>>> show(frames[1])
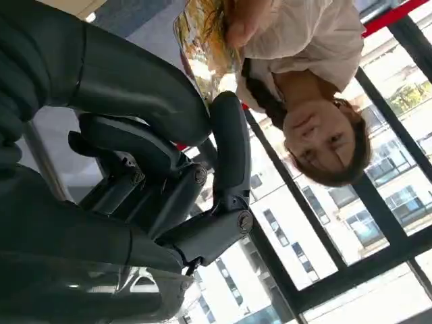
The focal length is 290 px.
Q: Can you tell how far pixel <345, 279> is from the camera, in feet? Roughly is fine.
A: 9 ft
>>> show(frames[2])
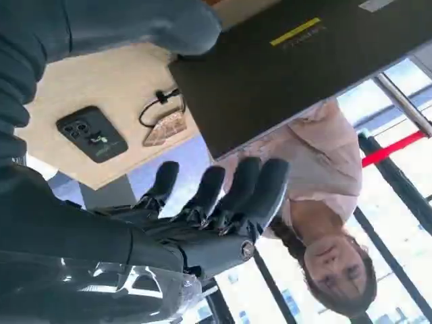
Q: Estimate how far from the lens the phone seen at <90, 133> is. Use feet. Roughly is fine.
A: 2 ft
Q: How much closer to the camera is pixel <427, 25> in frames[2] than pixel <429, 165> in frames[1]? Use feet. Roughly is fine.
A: 9 ft
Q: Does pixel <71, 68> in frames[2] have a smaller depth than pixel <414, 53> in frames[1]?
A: yes
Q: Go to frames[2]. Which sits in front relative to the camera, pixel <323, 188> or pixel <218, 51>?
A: pixel <218, 51>
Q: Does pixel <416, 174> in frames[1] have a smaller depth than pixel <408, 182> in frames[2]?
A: yes
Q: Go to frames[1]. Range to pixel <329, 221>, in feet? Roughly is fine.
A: 10 ft
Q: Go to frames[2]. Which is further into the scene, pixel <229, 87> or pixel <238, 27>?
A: pixel <238, 27>
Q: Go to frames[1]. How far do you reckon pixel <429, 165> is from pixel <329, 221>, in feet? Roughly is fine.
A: 4 ft
